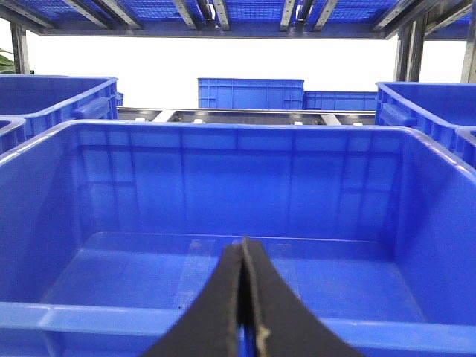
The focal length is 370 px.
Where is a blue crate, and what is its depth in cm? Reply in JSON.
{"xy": [225, 93], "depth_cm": 151.2}
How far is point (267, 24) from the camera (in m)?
2.06
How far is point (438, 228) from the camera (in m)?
0.36
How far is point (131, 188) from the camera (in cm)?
48.5
